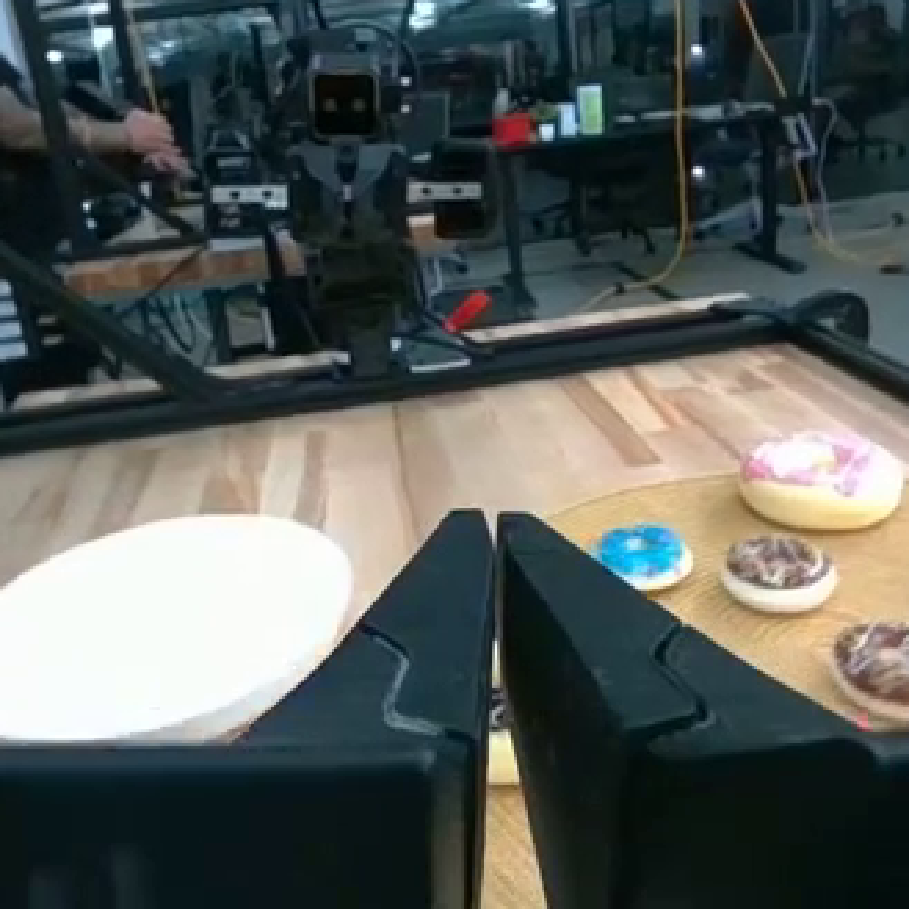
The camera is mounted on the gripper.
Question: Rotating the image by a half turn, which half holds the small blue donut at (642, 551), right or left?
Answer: Left.

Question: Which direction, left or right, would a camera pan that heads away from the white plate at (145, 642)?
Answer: Right.

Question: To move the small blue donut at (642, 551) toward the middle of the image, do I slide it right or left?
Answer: Left.

